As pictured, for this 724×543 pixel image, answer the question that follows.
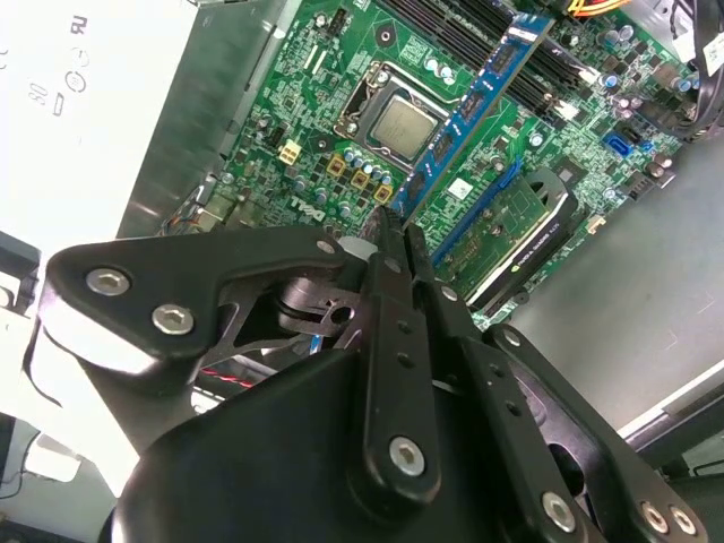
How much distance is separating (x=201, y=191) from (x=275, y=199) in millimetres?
51

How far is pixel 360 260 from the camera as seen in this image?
0.135m

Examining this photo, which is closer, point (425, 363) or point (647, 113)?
point (425, 363)

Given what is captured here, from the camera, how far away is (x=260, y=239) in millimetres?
106

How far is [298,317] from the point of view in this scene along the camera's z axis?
115 millimetres

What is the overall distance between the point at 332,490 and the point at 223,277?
4.5 cm

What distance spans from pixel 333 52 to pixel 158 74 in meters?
0.148

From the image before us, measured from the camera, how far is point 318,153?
0.973 ft

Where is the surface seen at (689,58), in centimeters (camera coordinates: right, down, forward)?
(16.2, -10.3, 21.9)

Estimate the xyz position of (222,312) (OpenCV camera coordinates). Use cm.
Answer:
(-3.0, 1.0, 9.8)

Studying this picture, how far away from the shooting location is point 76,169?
0.157m

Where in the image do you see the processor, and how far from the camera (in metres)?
(406, 126), 0.278 metres

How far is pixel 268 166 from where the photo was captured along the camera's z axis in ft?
0.994

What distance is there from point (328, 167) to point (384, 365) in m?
0.231

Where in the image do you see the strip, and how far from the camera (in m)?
(475,102), 0.166 m

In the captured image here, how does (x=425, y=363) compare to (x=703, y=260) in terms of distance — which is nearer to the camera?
(x=425, y=363)

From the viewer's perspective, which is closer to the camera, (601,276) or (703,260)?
(703,260)

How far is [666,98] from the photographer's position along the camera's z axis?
26.5cm

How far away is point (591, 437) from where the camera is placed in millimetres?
97
